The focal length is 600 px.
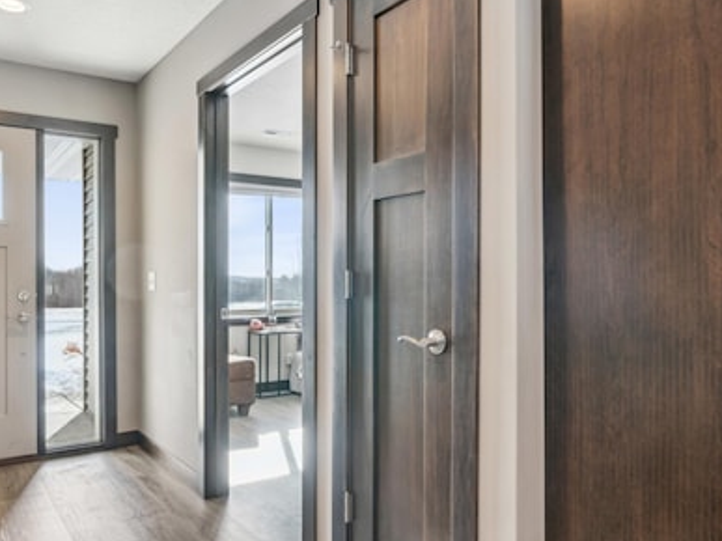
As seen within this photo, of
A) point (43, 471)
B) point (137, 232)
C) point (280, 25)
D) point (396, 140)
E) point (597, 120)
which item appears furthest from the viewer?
point (137, 232)

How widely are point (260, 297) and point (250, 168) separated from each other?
1.37 metres

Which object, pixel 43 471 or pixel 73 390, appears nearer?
pixel 43 471

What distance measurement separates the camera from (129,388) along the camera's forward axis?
3.99 m

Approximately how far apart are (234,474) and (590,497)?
2474mm

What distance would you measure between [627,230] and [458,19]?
728mm

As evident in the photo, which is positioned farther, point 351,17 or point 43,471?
point 43,471

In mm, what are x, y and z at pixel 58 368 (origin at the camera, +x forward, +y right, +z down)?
(4244, -2255, 731)

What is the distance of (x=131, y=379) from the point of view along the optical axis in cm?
400

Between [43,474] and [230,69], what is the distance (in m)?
2.55

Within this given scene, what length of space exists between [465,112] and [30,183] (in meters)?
3.08

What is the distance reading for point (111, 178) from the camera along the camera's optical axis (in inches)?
156

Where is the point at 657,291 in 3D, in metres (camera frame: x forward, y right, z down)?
(1.42, 0.65, 0.05)

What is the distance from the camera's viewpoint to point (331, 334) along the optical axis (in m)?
2.22

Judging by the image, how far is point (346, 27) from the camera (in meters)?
2.15

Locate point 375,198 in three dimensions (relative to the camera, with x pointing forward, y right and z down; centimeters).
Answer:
(204, 4, -24)

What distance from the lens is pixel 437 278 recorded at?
179 cm

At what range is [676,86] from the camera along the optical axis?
1.40m

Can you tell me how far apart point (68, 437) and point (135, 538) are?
1.78 metres

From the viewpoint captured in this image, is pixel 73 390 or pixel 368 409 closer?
pixel 368 409

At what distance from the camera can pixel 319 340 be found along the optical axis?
228 cm

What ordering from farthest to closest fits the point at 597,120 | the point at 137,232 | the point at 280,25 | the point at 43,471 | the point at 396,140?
the point at 137,232 > the point at 43,471 > the point at 280,25 > the point at 396,140 > the point at 597,120

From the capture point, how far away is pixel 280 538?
2659 mm
